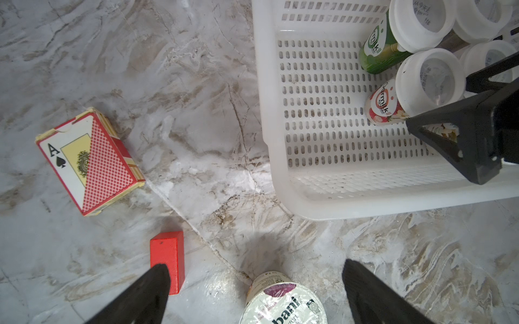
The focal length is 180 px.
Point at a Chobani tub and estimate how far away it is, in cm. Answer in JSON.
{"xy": [282, 301], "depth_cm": 18.3}
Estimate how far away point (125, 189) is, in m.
0.20
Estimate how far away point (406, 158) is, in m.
0.27
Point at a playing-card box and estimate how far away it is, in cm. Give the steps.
Pixel: (85, 152)
Opposite edges: (65, 122), (115, 200)
Apparent span = sqrt((115 - 65)**2 + (200 - 122)**2) = 93 px
Physical span ~ 9.6 cm
Depth = focal length * physical span / apparent span = 180 * 9.6 / 93 = 18.6 cm
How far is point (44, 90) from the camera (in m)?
0.21
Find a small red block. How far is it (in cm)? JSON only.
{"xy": [166, 244], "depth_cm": 19.5}
